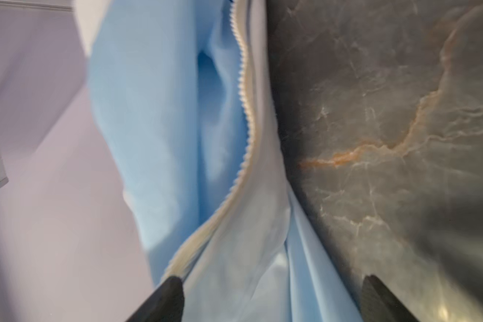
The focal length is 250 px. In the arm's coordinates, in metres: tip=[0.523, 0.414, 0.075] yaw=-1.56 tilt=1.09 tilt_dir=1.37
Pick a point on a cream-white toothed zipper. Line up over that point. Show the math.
Cream-white toothed zipper: at (185, 256)
Spot straight below the gripper: (365, 244)
Offset right in the image ~ -0.032 m
Offset up in the image ~ 0.001 m
Image right, in the arm's axes = (cos(yaw), sin(yaw)) = (cos(-1.56), sin(-1.56)) = (0.011, -1.000)
Image up, in the arm's axes = (-sin(yaw), cos(yaw)) = (1.000, 0.011)
Move = offset right * image right + offset up * image up = -0.032 * (0.011, -1.000) + 0.001 * (1.000, 0.011) = (0.001, 0.032) m
Goal = tip + move = (0.523, 0.414) + (0.001, 0.032) = (0.524, 0.446) m
Distance to move = sqrt(0.001**2 + 0.032**2) = 0.032 m
Lined up already (within 0.02 m)? 0.032 >= 0.02, so no
